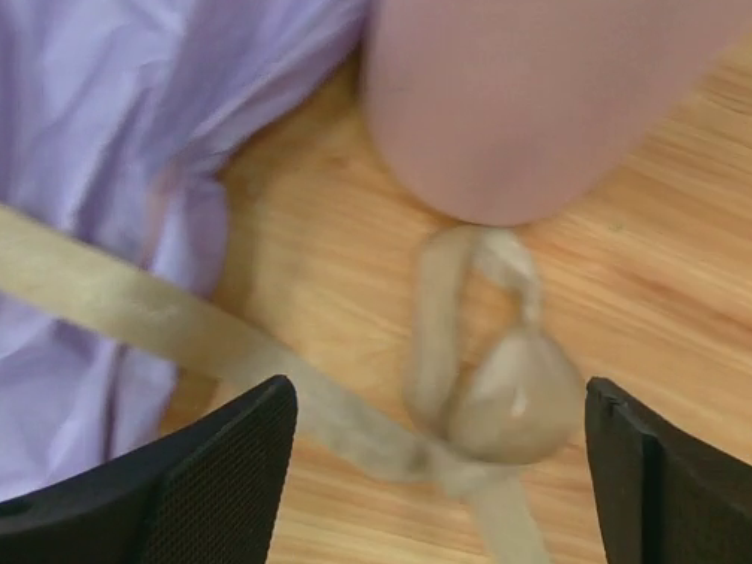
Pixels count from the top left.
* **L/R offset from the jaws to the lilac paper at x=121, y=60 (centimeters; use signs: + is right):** -12.4
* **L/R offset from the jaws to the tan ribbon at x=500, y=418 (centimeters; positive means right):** +2.2
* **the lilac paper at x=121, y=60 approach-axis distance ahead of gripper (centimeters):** 14.4
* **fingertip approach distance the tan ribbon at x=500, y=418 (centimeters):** 7.7
